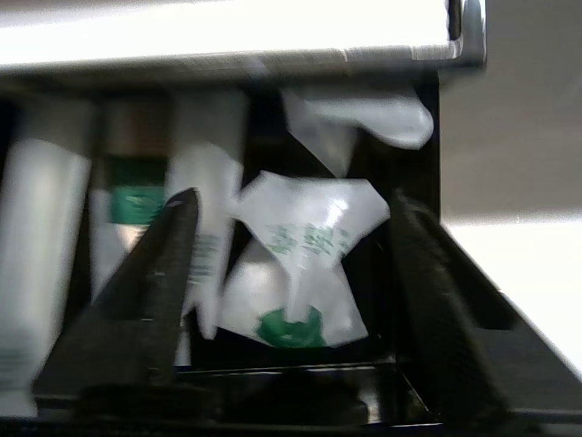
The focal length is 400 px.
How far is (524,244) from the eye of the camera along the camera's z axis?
32.7 cm

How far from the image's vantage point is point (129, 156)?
0.519 ft

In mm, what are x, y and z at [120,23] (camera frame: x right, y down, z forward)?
(-51, -58, 114)

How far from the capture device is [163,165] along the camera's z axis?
15.8cm

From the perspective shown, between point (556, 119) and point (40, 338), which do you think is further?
point (556, 119)

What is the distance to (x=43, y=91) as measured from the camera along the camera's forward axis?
112 mm

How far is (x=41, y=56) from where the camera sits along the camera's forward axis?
112 mm

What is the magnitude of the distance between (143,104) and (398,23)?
9.6 cm

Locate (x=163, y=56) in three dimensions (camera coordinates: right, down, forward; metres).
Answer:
(-0.038, -0.048, 0.114)

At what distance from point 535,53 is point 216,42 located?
31.2 centimetres

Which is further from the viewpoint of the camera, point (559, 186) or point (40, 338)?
point (559, 186)

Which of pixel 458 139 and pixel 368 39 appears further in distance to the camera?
pixel 458 139

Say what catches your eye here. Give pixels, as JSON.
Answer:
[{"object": "white sachet", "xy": [299, 274]}]

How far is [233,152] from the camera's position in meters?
0.15

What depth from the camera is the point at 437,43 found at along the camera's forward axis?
0.12 m

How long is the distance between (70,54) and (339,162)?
0.10 m

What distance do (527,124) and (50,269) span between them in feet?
1.15

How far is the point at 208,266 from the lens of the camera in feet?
0.49
